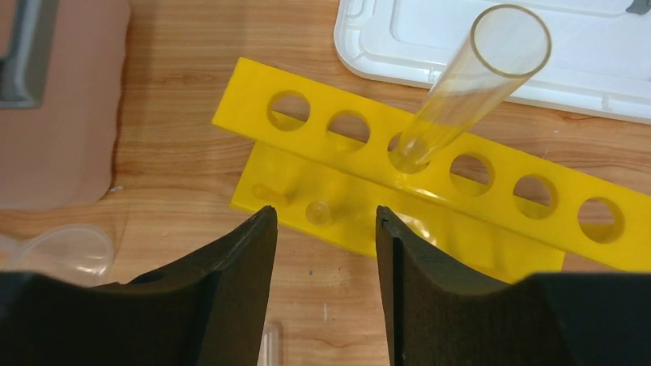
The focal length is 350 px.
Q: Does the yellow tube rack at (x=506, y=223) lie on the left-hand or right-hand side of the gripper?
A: Right!
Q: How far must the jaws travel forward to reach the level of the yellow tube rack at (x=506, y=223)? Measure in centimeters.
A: Looks like 0.5 cm.
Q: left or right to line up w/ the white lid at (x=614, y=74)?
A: Right, judging by the image.
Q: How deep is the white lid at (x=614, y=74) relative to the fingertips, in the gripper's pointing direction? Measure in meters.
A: Around 0.149 m forward.
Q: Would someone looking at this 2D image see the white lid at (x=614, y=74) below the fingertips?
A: No.
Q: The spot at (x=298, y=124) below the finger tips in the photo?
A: No.
